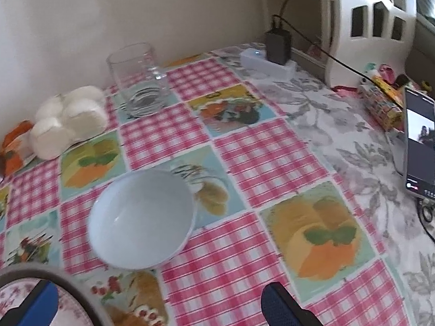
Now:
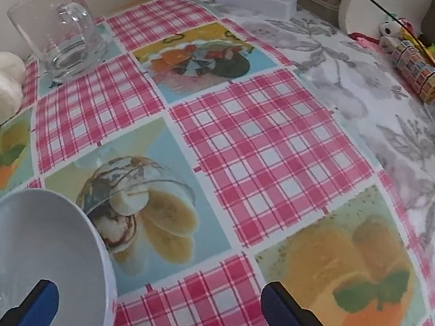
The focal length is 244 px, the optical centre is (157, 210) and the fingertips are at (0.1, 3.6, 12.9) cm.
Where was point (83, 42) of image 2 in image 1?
[154, 90]
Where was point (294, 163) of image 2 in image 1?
[281, 170]
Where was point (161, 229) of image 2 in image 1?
[209, 200]
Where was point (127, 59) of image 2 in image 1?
[184, 107]
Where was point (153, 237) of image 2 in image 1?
[205, 204]
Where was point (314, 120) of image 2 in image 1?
[295, 148]
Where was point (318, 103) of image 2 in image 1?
[298, 138]
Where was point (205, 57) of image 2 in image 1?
[233, 110]
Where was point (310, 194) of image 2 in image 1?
[289, 185]
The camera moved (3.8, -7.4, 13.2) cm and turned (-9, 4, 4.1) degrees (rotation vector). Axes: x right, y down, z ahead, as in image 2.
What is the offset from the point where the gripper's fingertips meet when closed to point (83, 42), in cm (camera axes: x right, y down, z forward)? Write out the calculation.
In image 1: (154, 90)
Lens distortion: too large to triangulate
Depth ≈ 21.4 cm
Right of the camera ≈ -8.1 cm
Down from the camera ≈ -18.6 cm
Offset = (right, down, depth) − fingertips = (-8.1, -18.6, 21.4) − (0.1, 3.6, 12.9) = (-8.2, -22.2, 8.5) cm
Between the fingers? no
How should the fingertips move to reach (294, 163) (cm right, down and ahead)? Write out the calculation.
In image 1: (281, 170)
Lens distortion: too large to triangulate
Depth ≈ 14.8 cm
Right of the camera ≈ 9.5 cm
Down from the camera ≈ -3.2 cm
Offset = (right, down, depth) − fingertips = (9.5, -3.2, 14.8) − (0.1, 3.6, 12.9) = (9.4, -6.8, 1.9) cm
Between the fingers? no
